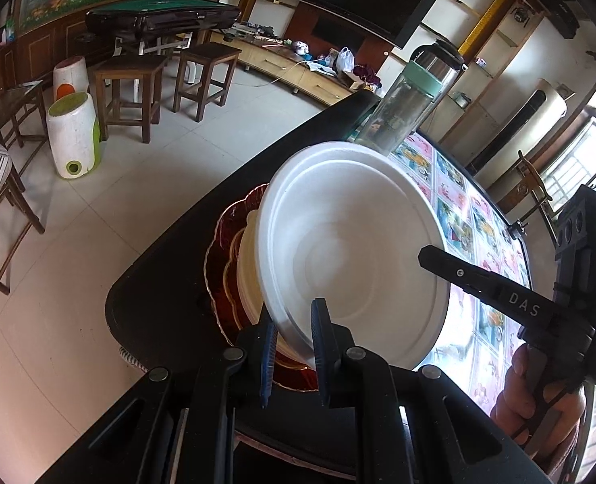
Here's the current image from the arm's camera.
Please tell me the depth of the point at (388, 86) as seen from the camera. Approximately 2.067 m.
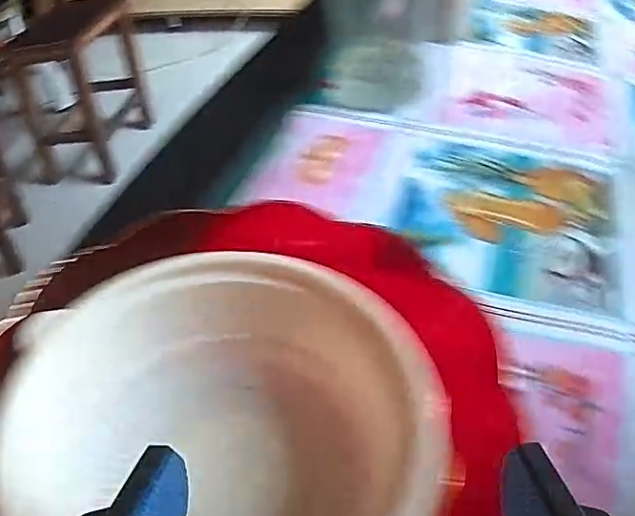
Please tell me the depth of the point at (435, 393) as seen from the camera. Approximately 0.177 m.
